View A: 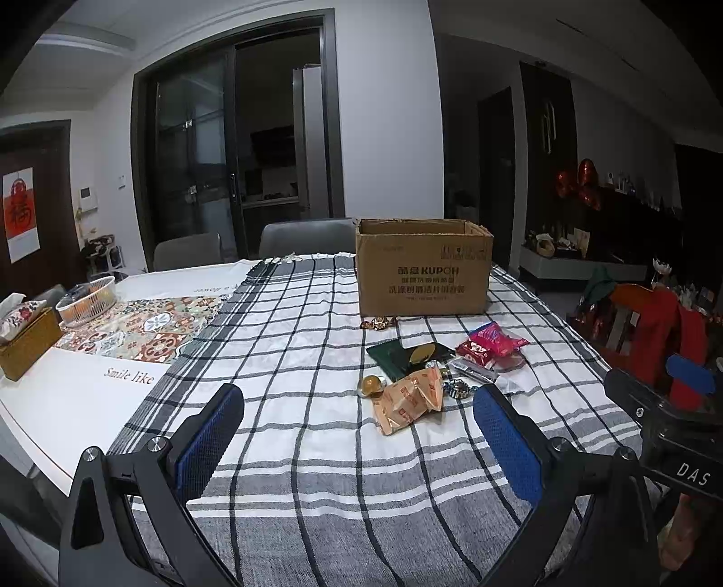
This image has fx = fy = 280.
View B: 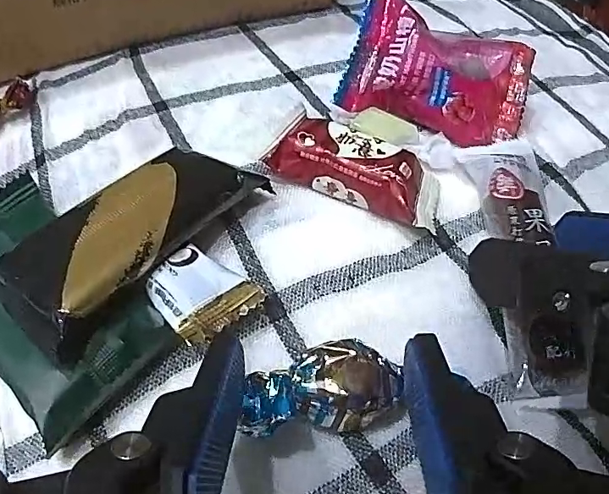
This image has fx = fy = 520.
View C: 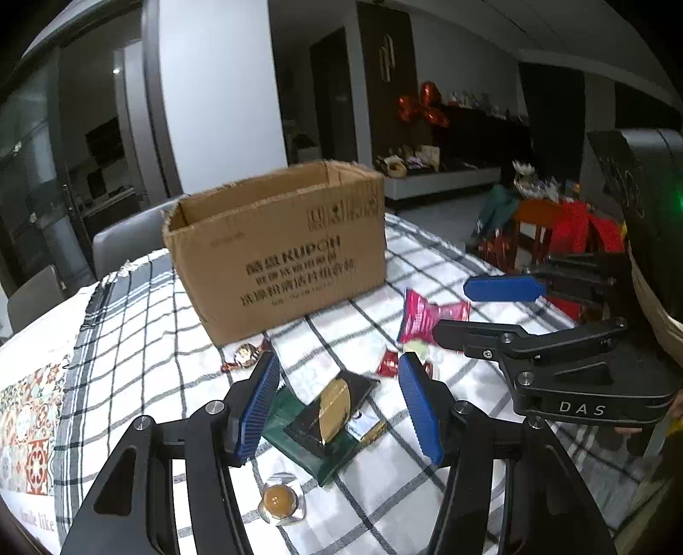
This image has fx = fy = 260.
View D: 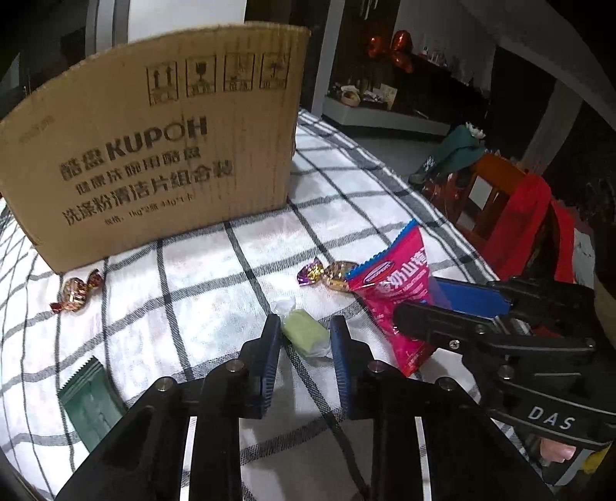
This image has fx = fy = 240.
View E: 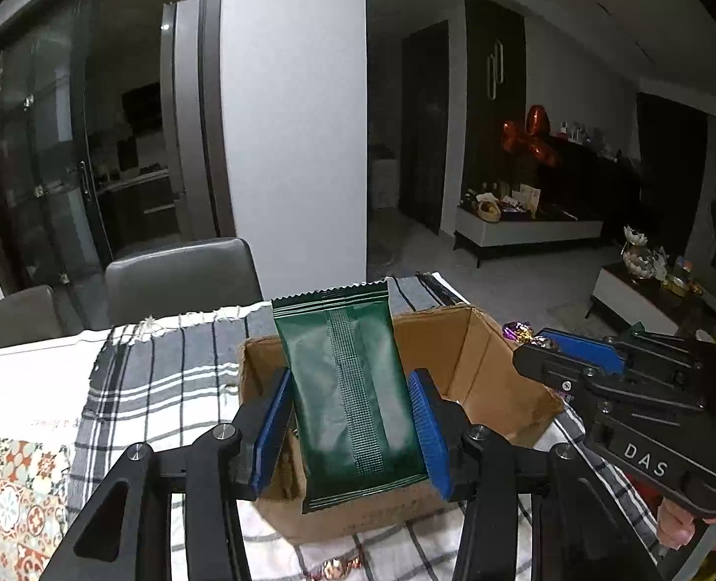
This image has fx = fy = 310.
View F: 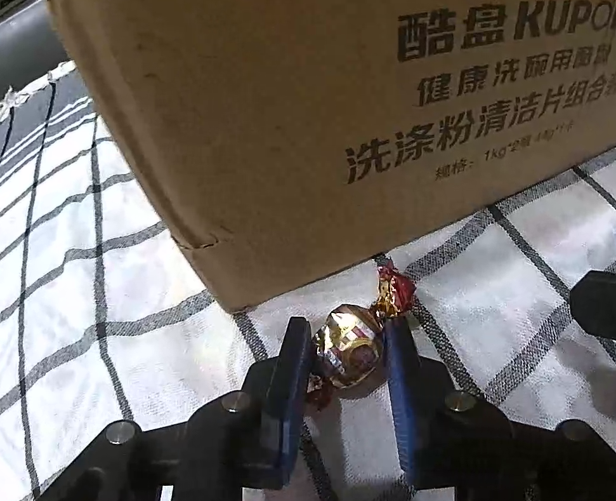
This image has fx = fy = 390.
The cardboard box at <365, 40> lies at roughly 7.5 centimeters from the camera.
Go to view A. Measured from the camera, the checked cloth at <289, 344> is 43.4 centimeters away.
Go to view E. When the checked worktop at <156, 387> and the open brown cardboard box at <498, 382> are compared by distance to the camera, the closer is the open brown cardboard box.
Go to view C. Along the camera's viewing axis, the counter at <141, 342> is 29.9 centimeters out.
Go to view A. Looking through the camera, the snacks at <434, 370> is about 30.1 centimeters away.
